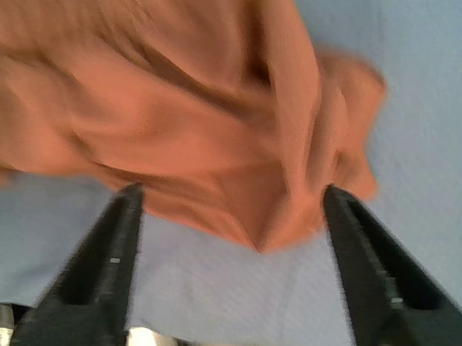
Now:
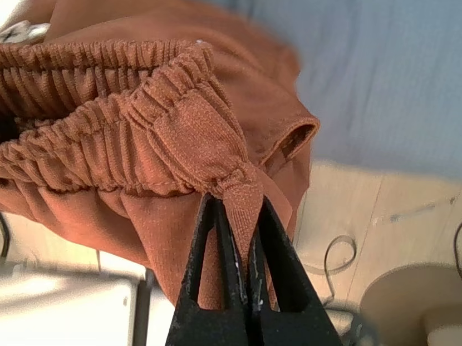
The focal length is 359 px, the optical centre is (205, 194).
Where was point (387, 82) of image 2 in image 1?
[302, 279]
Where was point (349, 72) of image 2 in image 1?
[253, 264]
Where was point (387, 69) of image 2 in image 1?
[302, 264]
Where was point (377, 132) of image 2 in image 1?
[290, 336]
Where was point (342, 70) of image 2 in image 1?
[243, 261]
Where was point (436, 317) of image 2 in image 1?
out of view
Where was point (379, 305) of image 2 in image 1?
out of view
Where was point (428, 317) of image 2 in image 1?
out of view
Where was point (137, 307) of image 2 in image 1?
out of view
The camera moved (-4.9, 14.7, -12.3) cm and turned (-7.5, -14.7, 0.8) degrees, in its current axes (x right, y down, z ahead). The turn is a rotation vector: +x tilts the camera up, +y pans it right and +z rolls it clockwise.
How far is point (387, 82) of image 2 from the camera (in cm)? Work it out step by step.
In image 1: (302, 279)
Lens distortion: small
Corrected for the turn = (302, 279) rotated by (7.5, 14.7, -0.8) degrees = (408, 235)
Disparity in y = 235 - 82 = 153 px
Pixels from centre = 235 - 194 = 41 px
Depth = (focal length * move down - pixels from centre * move ahead) / disparity = (359 * 14.7 - 41 * (-12.3)) / 153 = (5277.3 - (-504.3)) / 153 = 5781.6 / 153 = 37.8 cm
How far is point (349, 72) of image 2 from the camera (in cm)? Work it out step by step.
In image 1: (253, 264)
Lens distortion: small
Corrected for the turn = (253, 264) rotated by (7.5, 14.7, -0.8) degrees = (351, 218)
Disparity in y = 218 - 72 = 146 px
Pixels from centre = 218 - 194 = 24 px
Depth = (focal length * move down - pixels from centre * move ahead) / disparity = (359 * 14.7 - 24 * (-12.3)) / 146 = (5277.3 - (-295.2)) / 146 = 5572.5 / 146 = 38.2 cm
